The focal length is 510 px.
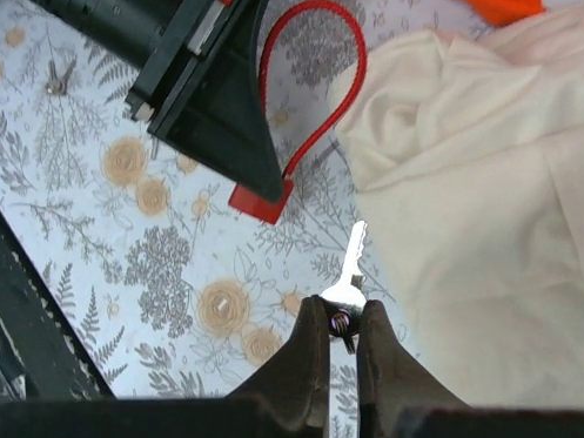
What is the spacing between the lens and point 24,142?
0.463 meters

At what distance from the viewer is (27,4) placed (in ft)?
1.613

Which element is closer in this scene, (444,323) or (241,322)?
(444,323)

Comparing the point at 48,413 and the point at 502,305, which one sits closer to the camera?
the point at 48,413

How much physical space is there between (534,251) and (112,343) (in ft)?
1.013

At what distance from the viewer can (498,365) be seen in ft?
0.863

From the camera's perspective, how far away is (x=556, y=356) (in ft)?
0.820

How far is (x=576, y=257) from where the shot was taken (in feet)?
0.776

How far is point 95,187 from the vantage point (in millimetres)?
429

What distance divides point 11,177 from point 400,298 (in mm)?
351

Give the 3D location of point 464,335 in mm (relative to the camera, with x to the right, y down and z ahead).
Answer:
(96, 65, 271)

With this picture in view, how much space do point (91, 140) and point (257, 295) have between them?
197 millimetres

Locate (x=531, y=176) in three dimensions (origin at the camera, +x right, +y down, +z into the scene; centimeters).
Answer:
(11.9, -2.1, 24.1)

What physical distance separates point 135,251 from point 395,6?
0.266 m

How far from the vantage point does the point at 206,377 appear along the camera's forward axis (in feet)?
1.195

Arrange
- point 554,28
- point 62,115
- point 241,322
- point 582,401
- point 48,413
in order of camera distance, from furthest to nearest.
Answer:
point 62,115 → point 241,322 → point 554,28 → point 582,401 → point 48,413

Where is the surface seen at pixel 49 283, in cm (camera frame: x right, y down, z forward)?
(-19.2, 5.3, 42.6)

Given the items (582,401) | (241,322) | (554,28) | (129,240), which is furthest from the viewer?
(129,240)

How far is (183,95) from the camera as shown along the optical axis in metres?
0.282

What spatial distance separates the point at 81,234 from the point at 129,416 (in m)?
0.420

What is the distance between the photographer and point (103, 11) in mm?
275

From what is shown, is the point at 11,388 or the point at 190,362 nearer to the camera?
the point at 190,362

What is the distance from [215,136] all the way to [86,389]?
229mm
